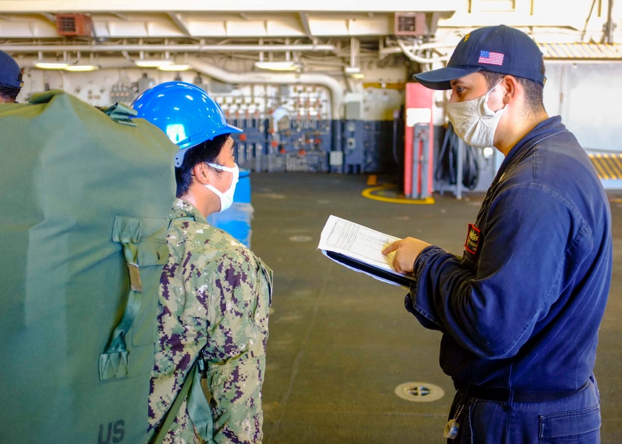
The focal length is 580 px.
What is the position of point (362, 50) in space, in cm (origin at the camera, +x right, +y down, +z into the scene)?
(134, -444, 1495)

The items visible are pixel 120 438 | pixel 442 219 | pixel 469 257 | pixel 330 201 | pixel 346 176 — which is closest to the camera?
pixel 120 438

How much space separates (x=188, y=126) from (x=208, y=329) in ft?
2.32

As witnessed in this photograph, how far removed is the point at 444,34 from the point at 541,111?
1039 centimetres

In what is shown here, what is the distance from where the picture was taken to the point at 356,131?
51.5ft

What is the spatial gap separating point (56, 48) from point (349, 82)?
7.26 m

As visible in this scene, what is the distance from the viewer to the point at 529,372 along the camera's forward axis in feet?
5.07

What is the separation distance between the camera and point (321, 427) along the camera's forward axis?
3.44 m

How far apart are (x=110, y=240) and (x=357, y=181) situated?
12946 millimetres

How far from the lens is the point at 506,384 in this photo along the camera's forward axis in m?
1.57

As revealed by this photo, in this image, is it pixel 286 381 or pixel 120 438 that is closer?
pixel 120 438

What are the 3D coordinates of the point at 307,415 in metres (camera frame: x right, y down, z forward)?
(-0.02, 1.20, 3.59)

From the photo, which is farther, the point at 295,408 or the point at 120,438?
the point at 295,408

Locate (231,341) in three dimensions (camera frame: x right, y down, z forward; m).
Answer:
(-0.22, 0.33, 1.59)

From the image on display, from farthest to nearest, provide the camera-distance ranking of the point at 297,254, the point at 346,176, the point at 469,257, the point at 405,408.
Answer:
the point at 346,176, the point at 297,254, the point at 405,408, the point at 469,257

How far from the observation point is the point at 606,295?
1571 millimetres

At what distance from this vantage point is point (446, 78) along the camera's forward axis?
1.71 meters

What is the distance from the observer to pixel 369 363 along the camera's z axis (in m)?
4.31

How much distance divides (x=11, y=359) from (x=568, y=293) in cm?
132

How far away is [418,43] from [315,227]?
472 centimetres

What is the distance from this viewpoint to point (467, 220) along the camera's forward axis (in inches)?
362

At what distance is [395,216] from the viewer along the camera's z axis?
9.52m

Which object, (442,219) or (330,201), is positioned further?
(330,201)
